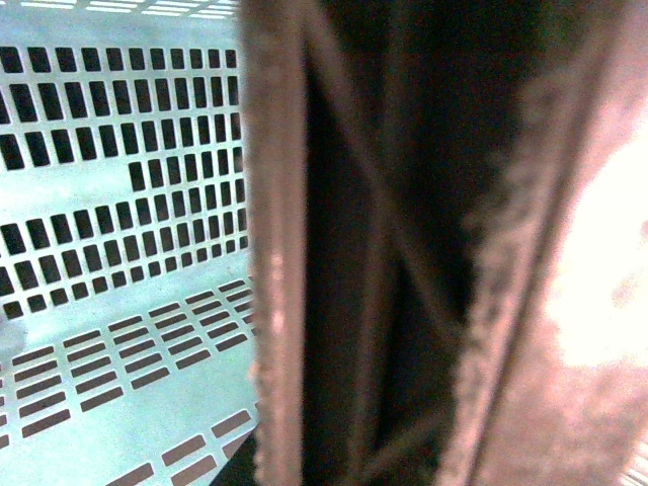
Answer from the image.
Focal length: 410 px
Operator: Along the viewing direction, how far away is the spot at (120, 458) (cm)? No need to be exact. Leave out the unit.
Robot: 21
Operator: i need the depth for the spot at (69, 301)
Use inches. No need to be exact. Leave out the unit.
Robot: 11
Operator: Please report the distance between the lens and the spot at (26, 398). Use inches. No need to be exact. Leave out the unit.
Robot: 9
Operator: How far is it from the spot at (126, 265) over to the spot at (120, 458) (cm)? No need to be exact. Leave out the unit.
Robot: 13
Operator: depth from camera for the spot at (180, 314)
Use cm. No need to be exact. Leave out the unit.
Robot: 31
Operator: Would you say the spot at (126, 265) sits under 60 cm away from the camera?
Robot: Yes.
